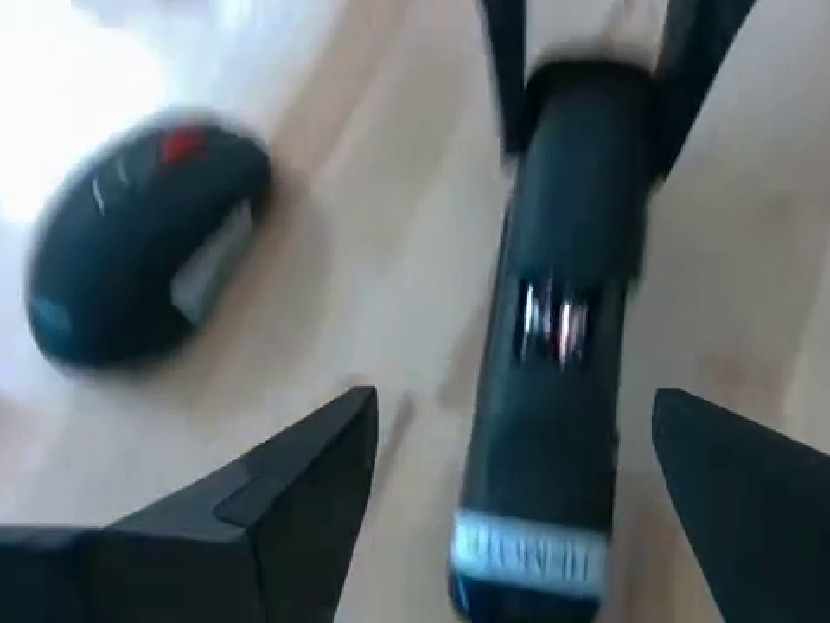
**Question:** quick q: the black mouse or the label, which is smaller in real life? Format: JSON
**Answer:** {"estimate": "label"}

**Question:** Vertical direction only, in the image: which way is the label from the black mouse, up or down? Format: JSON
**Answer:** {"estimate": "down"}

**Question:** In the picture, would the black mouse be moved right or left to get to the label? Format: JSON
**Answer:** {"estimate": "right"}

